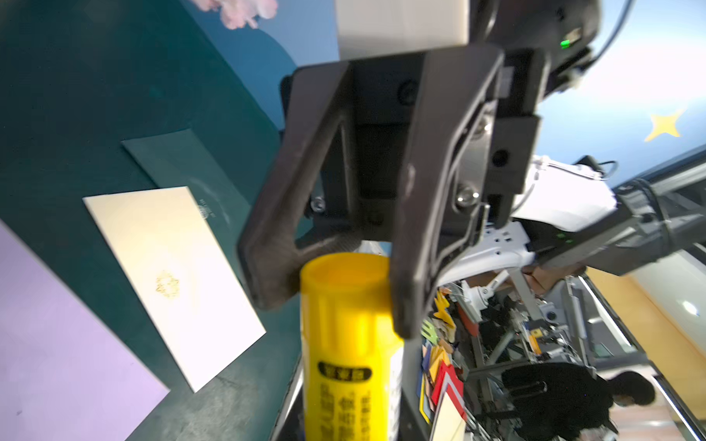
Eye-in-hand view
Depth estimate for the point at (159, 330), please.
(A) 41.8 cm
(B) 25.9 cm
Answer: B
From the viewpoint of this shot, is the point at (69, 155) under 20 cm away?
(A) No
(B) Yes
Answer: A
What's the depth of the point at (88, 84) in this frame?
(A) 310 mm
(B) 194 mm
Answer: A
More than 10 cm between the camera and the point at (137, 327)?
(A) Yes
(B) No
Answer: A
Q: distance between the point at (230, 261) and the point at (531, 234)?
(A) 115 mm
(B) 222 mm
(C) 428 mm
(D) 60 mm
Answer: C
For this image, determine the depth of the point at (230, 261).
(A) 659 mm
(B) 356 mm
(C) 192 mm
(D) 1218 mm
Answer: B
